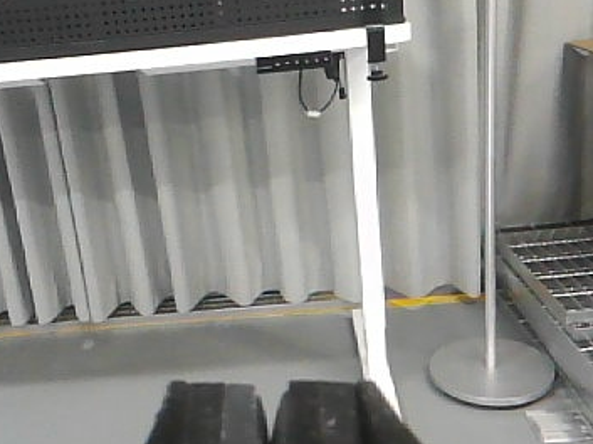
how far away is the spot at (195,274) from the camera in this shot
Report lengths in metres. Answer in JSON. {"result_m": 2.26}
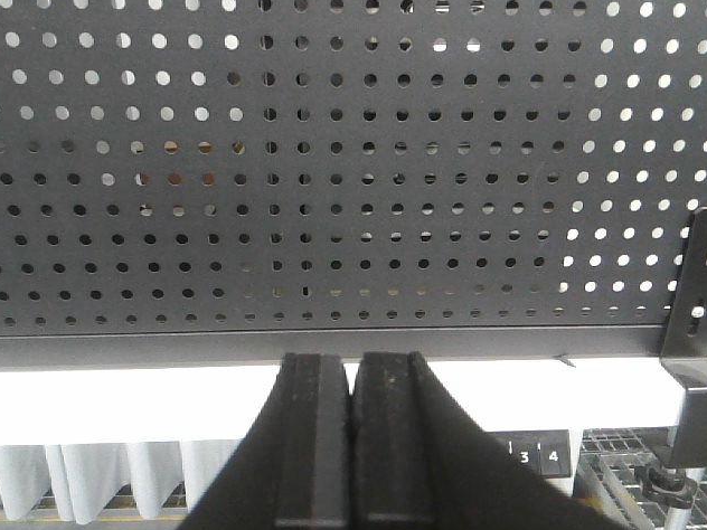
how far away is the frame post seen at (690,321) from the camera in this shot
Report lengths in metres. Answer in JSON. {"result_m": 0.32}
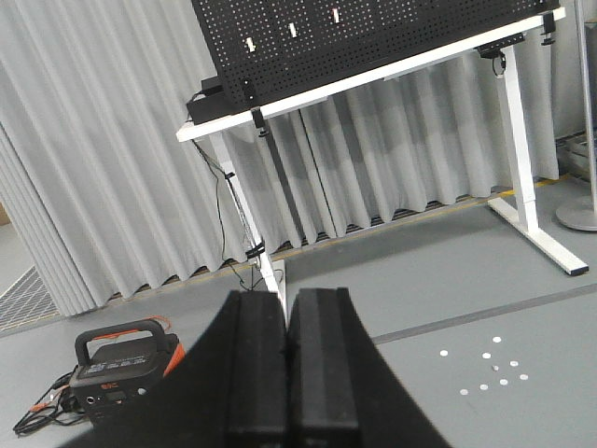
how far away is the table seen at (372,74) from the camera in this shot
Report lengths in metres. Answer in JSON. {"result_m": 1.32}
